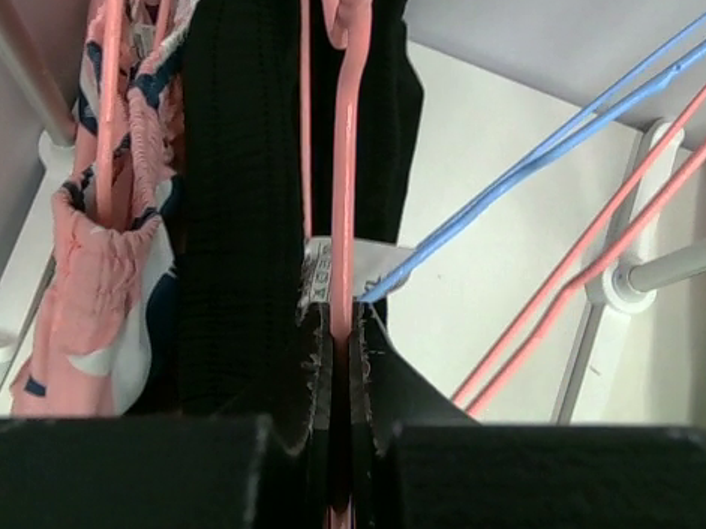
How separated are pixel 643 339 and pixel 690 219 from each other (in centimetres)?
14.3

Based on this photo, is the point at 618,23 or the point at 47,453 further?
the point at 618,23

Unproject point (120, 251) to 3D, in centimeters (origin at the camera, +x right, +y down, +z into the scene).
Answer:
(-6.8, -0.4, 17.0)

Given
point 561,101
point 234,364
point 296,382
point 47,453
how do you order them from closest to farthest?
point 47,453
point 296,382
point 234,364
point 561,101

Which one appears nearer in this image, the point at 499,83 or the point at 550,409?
the point at 550,409

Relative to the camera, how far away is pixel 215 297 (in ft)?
0.57

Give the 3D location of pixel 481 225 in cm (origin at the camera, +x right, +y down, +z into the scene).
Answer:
(12.2, -3.6, 55.7)

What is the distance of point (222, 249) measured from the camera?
0.18 metres

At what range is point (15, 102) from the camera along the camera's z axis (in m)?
0.43

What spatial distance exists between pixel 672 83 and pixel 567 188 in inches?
5.27

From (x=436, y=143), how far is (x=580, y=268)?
0.18 meters

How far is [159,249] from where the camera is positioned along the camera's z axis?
7.03 inches

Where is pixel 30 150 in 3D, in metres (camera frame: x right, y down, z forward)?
(-0.271, -0.095, 0.482)

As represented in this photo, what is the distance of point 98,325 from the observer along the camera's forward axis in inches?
6.68

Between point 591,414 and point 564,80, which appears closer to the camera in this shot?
point 591,414

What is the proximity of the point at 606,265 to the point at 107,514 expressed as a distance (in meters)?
0.56

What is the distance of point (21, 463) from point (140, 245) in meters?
0.15

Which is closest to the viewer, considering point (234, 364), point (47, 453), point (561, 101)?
point (47, 453)

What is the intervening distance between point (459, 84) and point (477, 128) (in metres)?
0.05

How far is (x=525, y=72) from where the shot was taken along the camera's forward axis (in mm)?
588

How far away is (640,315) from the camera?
563 mm

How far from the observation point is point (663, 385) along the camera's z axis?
54.9 centimetres

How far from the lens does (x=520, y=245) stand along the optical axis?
0.56 metres
